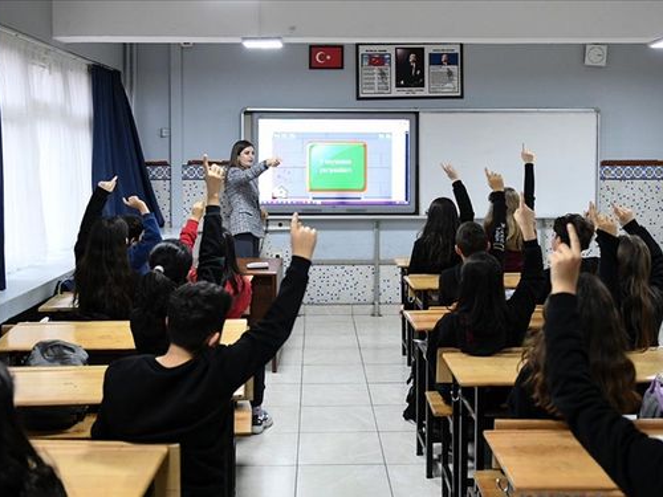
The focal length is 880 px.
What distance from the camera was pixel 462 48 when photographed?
8870 millimetres

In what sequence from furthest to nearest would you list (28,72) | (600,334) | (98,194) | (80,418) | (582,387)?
(28,72), (98,194), (80,418), (600,334), (582,387)

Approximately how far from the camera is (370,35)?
21.4ft

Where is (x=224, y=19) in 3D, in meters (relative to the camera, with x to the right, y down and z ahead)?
(-0.78, -1.68, 6.46)

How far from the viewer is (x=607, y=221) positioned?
3.62 m

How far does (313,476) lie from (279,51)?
5.55 m

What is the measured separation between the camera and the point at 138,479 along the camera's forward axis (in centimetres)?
219

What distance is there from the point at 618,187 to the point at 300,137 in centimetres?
331

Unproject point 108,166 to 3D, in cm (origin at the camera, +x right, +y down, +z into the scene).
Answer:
(-196, -72, 777)

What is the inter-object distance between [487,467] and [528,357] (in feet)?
4.47

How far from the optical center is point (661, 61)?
8992 mm

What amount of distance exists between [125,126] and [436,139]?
10.00 feet

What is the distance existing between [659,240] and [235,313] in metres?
5.79

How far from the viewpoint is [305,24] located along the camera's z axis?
646 centimetres

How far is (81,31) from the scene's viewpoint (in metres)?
6.47

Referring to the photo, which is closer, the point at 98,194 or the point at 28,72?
the point at 98,194

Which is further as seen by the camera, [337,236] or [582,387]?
[337,236]

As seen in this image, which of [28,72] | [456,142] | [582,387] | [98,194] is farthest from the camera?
[456,142]

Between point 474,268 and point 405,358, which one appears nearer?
point 474,268

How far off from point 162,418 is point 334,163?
21.7 ft

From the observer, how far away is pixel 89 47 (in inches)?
293

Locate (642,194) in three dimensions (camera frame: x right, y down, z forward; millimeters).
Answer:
(3212, -562, 9065)

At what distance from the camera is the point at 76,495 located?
6.92ft
